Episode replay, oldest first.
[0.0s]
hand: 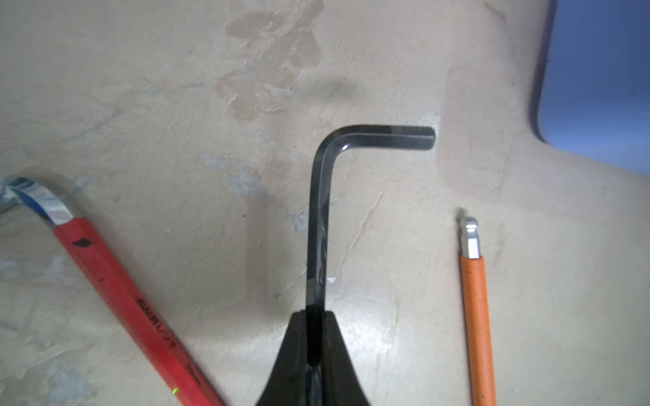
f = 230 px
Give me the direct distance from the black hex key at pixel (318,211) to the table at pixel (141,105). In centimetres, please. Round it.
Approximately 10cm
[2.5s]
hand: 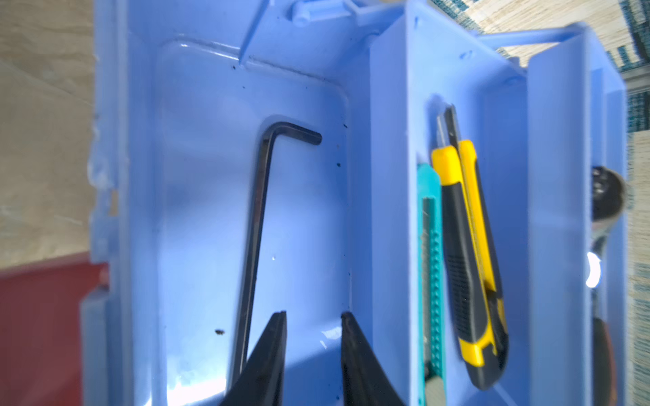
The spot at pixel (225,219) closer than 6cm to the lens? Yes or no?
No
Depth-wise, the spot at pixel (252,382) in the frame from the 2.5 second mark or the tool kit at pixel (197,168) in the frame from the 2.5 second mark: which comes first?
The spot at pixel (252,382) in the frame from the 2.5 second mark
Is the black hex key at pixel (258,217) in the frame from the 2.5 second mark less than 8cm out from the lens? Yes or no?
No
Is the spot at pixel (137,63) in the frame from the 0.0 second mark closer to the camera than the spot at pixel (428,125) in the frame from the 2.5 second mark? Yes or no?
Yes
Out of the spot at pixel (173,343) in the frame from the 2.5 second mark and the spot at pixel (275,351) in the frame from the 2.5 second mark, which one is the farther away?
The spot at pixel (173,343) in the frame from the 2.5 second mark
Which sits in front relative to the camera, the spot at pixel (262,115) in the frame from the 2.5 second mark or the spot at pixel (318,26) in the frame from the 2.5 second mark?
The spot at pixel (318,26) in the frame from the 2.5 second mark
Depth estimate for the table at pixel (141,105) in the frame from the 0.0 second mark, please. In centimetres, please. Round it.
Approximately 11cm
